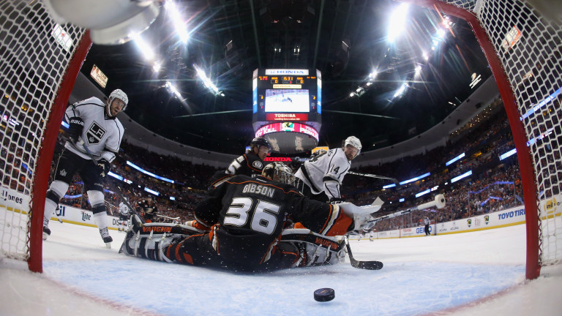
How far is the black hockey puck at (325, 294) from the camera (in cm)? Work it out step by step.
Endpoints: (313, 295), (335, 294)
Real size: about 9.4 cm
Size in the image = sqrt((335 - 313)^2 + (295 - 294)^2) = 22 px
Focal length: about 300 px
Distance from the camera = focal length * real size / size in the image = 300 * 9.4 / 22 = 128.2 cm
